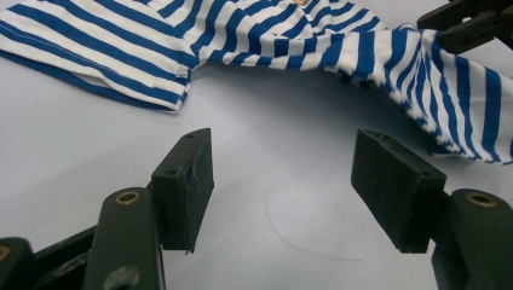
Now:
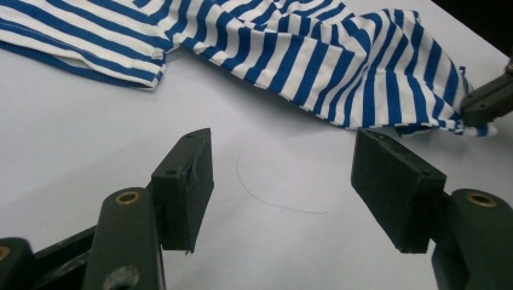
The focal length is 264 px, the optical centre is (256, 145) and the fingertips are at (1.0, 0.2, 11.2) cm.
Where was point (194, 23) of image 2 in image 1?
[222, 33]
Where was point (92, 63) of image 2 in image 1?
[112, 82]
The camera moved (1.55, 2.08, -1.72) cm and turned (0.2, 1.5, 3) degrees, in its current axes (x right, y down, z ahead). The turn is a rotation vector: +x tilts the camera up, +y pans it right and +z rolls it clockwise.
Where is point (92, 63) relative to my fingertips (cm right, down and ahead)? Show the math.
In image 1: (112, 82)
Lens distortion: small
With the camera's turn undone = (112, 82) rotated by (-0.2, -1.5, -3) degrees = (100, 90)
Shift in y = 90 - 63 = 27 px
Pixels from centre = 90 - 145 = -55 px
Depth = (focal length * move down - pixels from centre * move ahead) / shift = (264 * 2.08 - (-55) * (-1.72)) / 27 = (549.12 - 94.6) / 27 = 454.52 / 27 = 16.8 cm
Right of the camera ~ -10.6 cm
Down from the camera ~ -5.3 cm
Offset = (right, down, depth) - fingertips = (-10.6, -5.3, 16.8) - (1.0, 0.2, 11.2) = (-11.6, -5.5, 5.6) cm
Is that point where the fingertips would close? no
